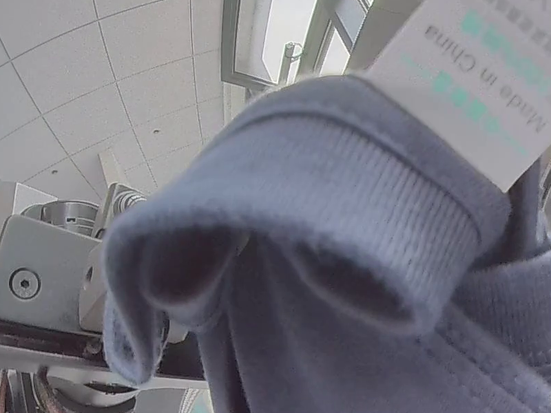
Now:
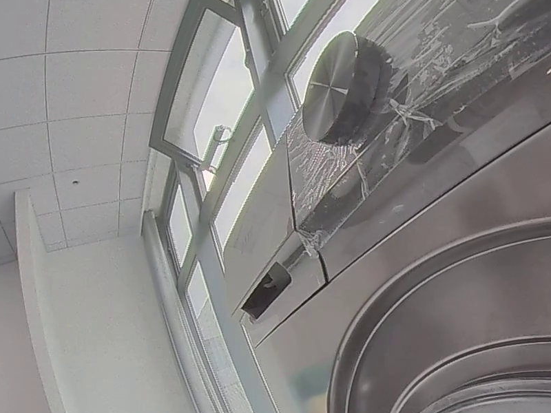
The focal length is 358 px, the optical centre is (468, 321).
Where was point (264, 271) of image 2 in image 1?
hidden
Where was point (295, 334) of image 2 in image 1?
hidden
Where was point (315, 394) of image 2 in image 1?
hidden
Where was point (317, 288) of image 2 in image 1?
hidden
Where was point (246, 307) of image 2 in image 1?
hidden
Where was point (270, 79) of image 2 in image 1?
out of view
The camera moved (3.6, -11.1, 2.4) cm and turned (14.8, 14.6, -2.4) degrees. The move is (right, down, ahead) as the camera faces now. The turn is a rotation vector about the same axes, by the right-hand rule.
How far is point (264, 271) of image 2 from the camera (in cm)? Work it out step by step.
Match in image 1: hidden, so can't triangulate
Estimated depth: about 25.8 cm
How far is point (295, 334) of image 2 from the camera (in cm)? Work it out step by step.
Match in image 1: hidden, so can't triangulate
Estimated depth: about 27.6 cm
